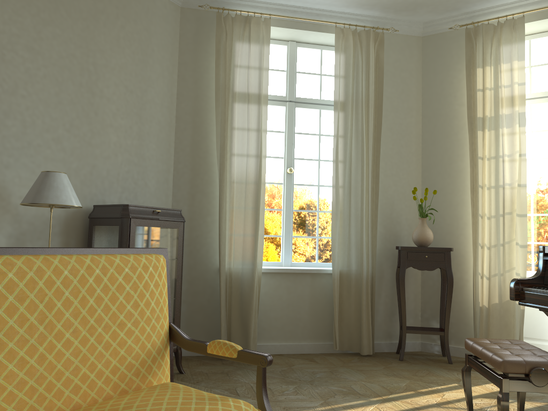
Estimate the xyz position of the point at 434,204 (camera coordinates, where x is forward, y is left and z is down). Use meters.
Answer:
(5.15, -1.74, -0.01)

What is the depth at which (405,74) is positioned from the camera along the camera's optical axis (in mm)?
5303

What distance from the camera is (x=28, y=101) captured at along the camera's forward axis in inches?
138

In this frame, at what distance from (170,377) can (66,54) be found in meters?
2.86

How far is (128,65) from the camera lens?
14.0 feet

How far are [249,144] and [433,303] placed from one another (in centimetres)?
259

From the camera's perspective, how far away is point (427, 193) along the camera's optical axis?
4.99 metres

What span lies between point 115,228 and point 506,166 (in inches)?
145

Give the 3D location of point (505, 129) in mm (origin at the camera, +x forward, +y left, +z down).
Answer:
(4681, -2283, -752)

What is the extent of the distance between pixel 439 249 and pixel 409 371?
1.20 metres

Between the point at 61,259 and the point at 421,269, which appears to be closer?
the point at 61,259

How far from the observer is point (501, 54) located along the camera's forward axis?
4.77 m

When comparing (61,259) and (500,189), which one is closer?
(61,259)

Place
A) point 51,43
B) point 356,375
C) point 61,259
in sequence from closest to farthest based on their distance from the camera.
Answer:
point 61,259 → point 51,43 → point 356,375

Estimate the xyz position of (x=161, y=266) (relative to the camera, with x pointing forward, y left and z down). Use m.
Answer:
(2.05, 0.49, 0.26)

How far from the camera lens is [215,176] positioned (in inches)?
189

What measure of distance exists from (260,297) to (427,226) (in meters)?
1.98

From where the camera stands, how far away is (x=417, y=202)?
193 inches

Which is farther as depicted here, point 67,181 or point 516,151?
point 516,151

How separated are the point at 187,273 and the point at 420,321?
2.54 m

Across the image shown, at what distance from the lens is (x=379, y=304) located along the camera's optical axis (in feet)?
16.6

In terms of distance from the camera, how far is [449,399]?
3.52 meters

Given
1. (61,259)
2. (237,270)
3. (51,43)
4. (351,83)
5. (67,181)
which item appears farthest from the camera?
(351,83)
